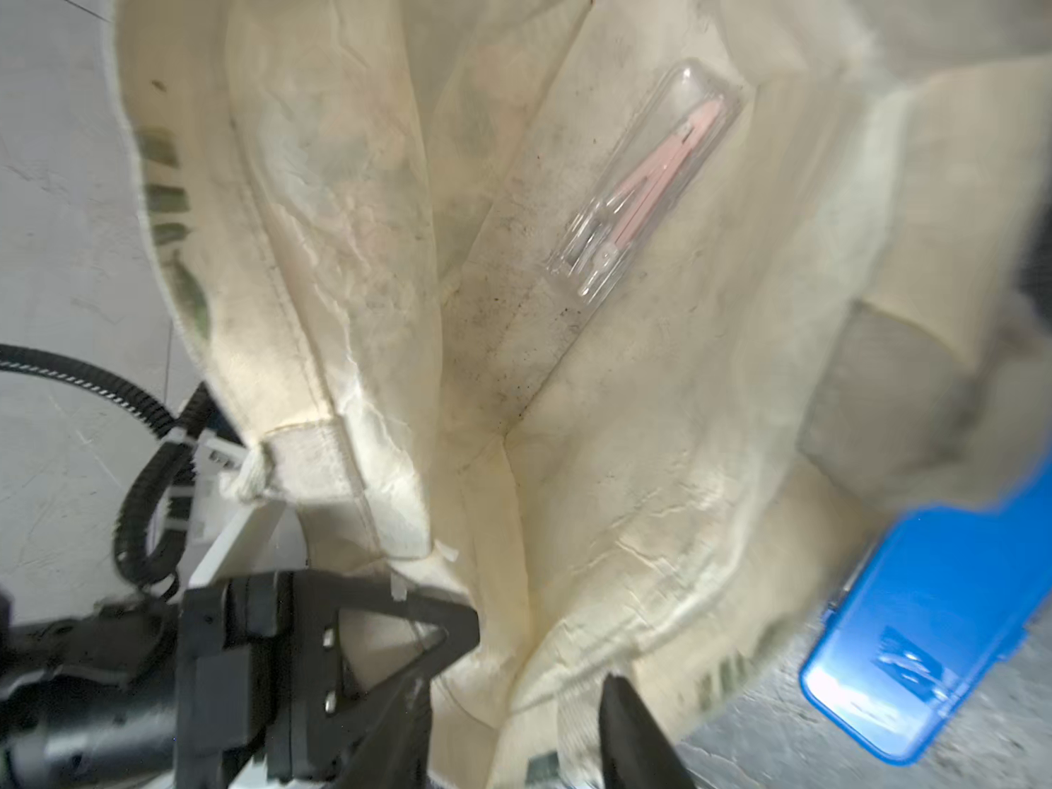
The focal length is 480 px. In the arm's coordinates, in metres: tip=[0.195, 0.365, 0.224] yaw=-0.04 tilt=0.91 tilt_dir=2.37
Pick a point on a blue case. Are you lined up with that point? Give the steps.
Blue case: pixel (957, 578)
Where the gripper would land, going straight down: (808, 560)
Gap right in the picture ≈ 0.058 m
Gap up in the picture ≈ 0.001 m
Picture right, in the arm's axes = (cos(yaw), sin(yaw)) = (cos(-0.04), sin(-0.04)) = (0.999, -0.040)
Picture up, in the arm's axes = (-sin(yaw), cos(yaw)) = (0.040, 0.999)
Move = gap right * picture right + gap up * picture up = 0.058 * (0.999, -0.040) + 0.001 * (0.040, 0.999) = (0.058, -0.001) m
Goal = tip + move = (0.195, 0.365) + (0.058, -0.001) = (0.253, 0.364) m
Distance to move = sqrt(0.058^2 + (-0.001)^2) = 0.058 m
Lined up (within 0.02 m)? 0.058 >= 0.02, so no
